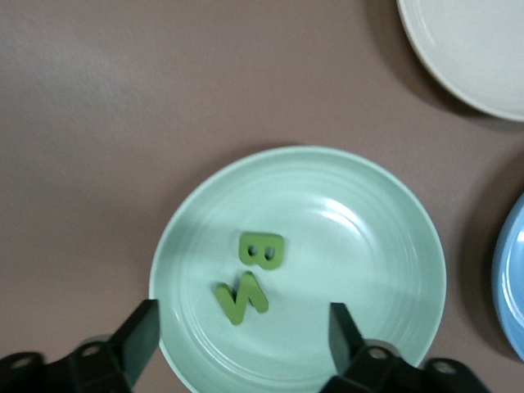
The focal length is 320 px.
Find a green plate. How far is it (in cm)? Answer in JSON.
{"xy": [363, 246], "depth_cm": 22.6}
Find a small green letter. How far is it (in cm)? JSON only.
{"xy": [259, 249], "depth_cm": 21.5}
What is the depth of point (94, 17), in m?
0.197
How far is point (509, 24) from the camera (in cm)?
21.3
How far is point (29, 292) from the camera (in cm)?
22.1
